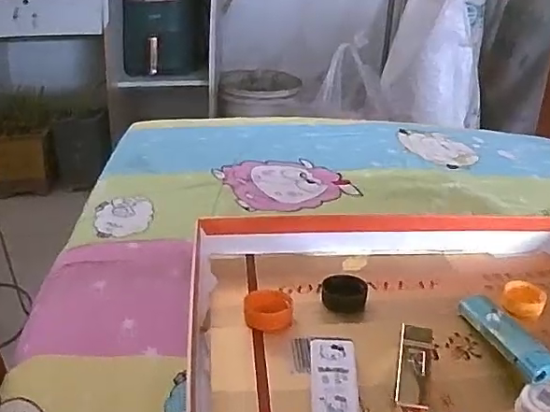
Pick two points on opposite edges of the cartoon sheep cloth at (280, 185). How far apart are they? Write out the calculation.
Real span ≈ 11.4 cm
Endpoints: (228, 187), (351, 183)
Span in the image = sqrt((351 - 228)^2 + (187 - 183)^2) = 123 px
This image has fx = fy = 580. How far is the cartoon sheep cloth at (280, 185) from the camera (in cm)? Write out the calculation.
Distance = focal length * real span / span in the image = 580 * 11.4 / 123 = 53.8 cm
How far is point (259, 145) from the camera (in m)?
0.596
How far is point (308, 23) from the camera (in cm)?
197.0
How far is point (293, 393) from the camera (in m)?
0.310
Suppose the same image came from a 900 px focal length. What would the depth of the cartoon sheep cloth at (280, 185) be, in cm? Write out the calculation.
Distance = focal length * real span / span in the image = 900 * 11.4 / 123 = 83.4 cm
